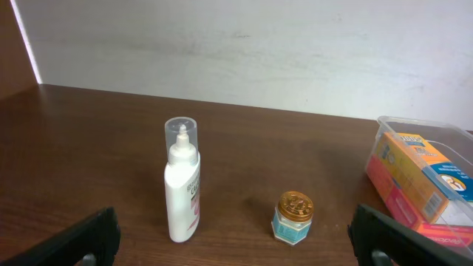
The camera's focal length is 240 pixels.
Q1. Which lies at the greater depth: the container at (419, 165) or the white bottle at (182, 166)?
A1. The container

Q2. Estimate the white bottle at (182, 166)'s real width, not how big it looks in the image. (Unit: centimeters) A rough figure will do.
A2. 3 centimeters

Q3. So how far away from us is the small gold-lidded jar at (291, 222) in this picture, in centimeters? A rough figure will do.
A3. 26 centimeters

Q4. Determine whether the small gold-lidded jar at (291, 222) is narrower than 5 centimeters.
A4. Yes

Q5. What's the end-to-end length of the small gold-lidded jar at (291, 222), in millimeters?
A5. 61 millimeters

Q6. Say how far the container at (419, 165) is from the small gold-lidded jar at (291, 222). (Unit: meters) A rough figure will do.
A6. 0.18 meters

